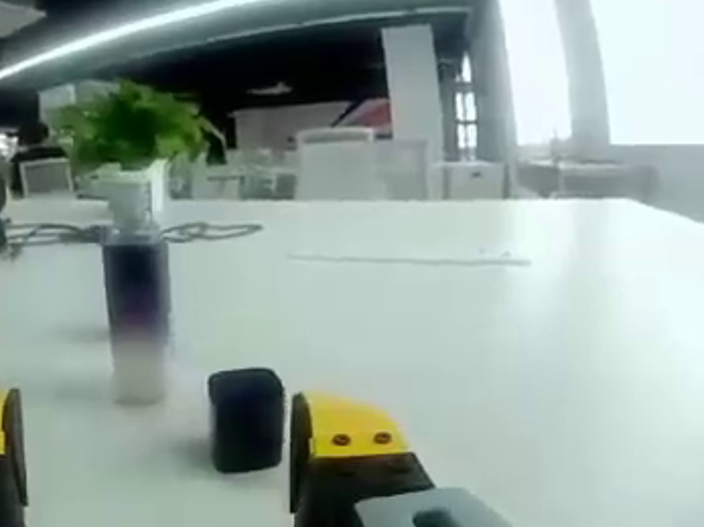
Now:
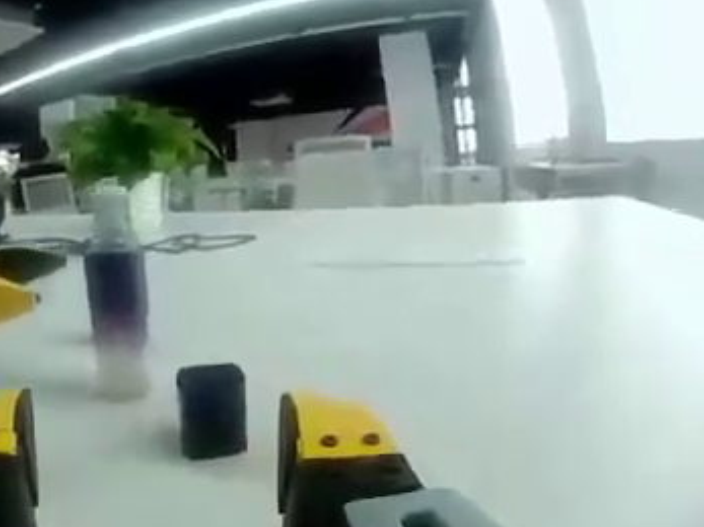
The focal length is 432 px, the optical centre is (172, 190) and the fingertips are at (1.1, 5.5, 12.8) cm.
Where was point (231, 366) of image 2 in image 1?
[264, 371]
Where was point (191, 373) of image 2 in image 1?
[221, 379]
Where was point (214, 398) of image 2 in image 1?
[252, 408]
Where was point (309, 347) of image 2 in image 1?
[316, 344]
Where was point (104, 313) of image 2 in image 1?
[124, 310]
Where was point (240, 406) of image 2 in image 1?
[277, 414]
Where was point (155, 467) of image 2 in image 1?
[173, 473]
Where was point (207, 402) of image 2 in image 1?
[243, 411]
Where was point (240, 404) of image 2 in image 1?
[277, 412]
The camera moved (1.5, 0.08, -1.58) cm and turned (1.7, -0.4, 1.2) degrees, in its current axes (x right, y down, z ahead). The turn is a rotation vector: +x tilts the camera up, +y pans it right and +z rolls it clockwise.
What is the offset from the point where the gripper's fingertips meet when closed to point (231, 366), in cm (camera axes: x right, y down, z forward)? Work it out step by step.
In image 1: (264, 371)
Lens distortion: too large to triangulate
Depth by eye ≈ 17.8 cm
Right of the camera ≈ 2.6 cm
Down from the camera ≈ 7.8 cm
Offset = (right, down, depth) - fingertips = (2.6, 7.8, 17.8) - (1.1, 5.5, 12.8) = (1.5, 2.3, 5.0) cm
Between the fingers? no
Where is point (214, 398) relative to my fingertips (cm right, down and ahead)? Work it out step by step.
In image 1: (252, 408)
Lens distortion: too large to triangulate
Depth by eye ≈ 16.4 cm
Right of the camera ≈ 1.7 cm
Down from the camera ≈ 8.6 cm
Offset = (right, down, depth) - fingertips = (1.7, 8.6, 16.4) - (1.1, 5.5, 12.8) = (0.6, 3.1, 3.6) cm
Between the fingers? no
